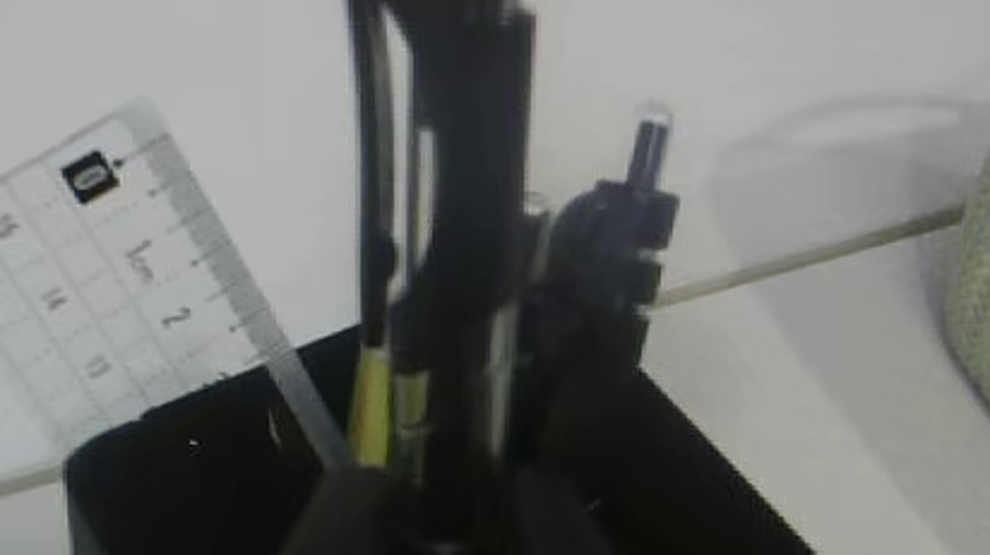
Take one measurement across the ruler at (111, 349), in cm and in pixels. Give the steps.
Real size ≈ 2.9 cm
Endpoints: (27, 398), (248, 271)
Size in the image = √((248 - 27)² + (398 - 271)²) = 255 px
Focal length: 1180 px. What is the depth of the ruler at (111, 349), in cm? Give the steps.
Depth = focal length × real size / size in the image = 1180 × 2.9 / 255 = 13.4 cm
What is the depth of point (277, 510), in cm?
13.8
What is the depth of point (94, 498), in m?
0.136
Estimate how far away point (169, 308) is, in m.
0.139
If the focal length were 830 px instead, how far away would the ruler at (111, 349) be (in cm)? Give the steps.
Depth = focal length × real size / size in the image = 830 × 2.9 / 255 = 9.4 cm
